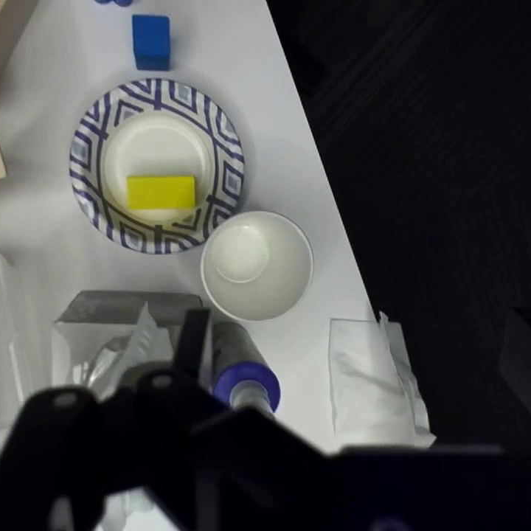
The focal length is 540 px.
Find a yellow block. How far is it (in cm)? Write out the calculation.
Location: (161, 192)
Endpoints: (126, 193), (195, 193)
Size in the image = 195 - 126 = 69 px
Physical size ≈ 6.1 cm
Distance from the camera = focal length · physical size / size in the image = 540 · 6.1 / 69 = 47.7 cm
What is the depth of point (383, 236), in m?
1.39
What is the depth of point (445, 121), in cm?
138.4
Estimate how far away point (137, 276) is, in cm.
51.9
